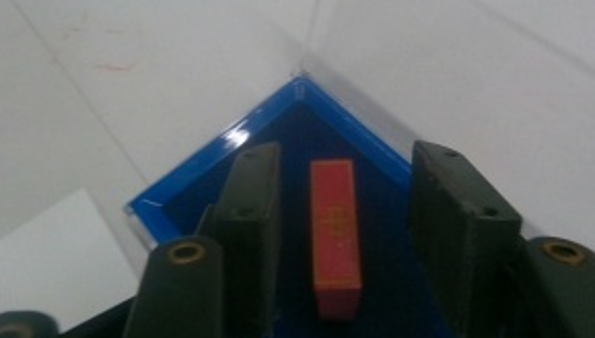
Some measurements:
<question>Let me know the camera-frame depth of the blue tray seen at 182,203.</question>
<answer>15.7 cm</answer>
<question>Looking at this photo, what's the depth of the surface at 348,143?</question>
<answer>16.3 cm</answer>
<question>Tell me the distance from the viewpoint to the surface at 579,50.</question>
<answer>19.2 cm</answer>
